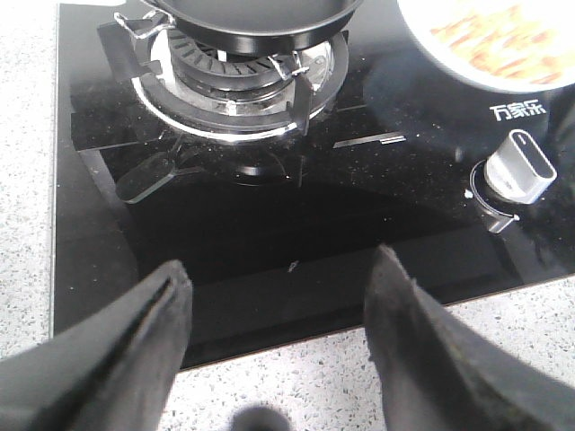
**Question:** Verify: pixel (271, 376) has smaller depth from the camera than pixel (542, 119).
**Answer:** Yes

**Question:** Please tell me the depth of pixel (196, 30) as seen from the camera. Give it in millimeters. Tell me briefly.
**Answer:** Estimated at 285 millimetres.

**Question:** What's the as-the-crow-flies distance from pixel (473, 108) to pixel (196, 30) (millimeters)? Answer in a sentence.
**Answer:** It comes to 231 millimetres.

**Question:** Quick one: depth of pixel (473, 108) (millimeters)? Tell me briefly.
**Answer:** Roughly 369 millimetres.

